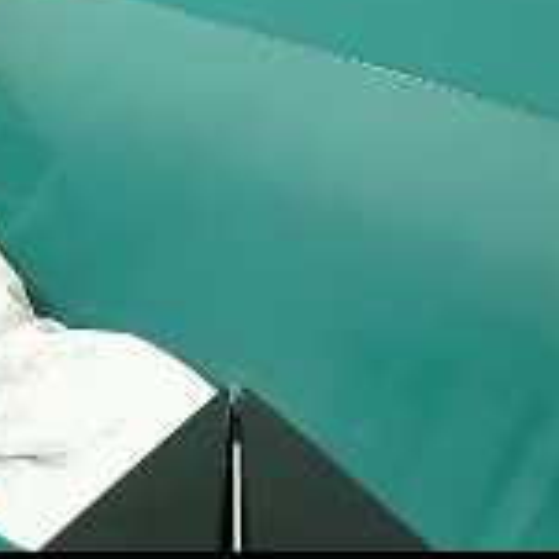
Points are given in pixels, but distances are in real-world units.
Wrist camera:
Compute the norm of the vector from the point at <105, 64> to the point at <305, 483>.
About 68.2 cm, straight-line.
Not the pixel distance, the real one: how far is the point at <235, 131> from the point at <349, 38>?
roughly 12.2 cm
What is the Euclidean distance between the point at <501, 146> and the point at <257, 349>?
About 23.5 cm, straight-line.
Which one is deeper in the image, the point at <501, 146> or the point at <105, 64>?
The point at <105, 64>, it's more distant.
